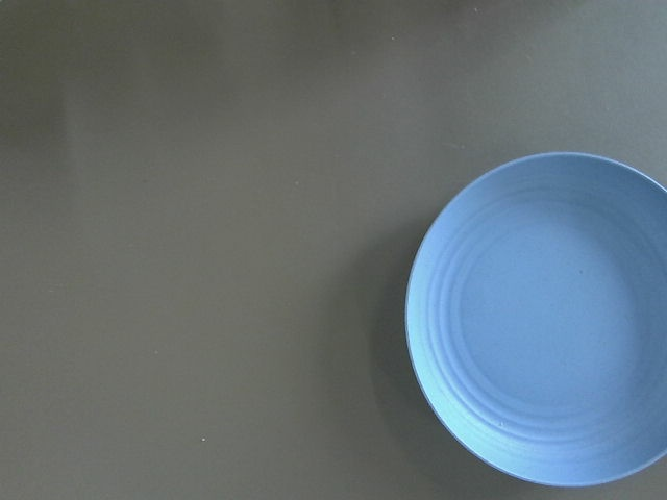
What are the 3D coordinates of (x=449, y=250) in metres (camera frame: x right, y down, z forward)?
(0.082, -0.002, 0.344)

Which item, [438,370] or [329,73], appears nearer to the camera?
[438,370]

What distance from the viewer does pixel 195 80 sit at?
0.354 metres

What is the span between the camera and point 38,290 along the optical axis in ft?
1.110

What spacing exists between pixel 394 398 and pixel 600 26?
12.74 inches

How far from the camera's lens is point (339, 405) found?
1.124 ft

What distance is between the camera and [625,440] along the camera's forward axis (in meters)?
0.331

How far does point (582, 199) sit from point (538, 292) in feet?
0.243

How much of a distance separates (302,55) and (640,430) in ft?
1.172

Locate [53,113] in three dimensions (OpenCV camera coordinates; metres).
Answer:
(-0.202, -0.101, 0.348)

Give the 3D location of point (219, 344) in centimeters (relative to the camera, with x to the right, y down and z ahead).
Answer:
(-8.1, 6.4, 34.2)

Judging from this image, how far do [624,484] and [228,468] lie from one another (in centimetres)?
28.3

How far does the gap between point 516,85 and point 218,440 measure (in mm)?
337

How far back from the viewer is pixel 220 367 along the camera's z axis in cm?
34.1

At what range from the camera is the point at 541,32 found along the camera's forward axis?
14.53 inches

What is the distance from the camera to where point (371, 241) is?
0.352 m

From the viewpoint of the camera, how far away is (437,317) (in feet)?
1.124

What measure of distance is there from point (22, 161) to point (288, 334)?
226mm

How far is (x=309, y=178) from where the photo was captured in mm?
353
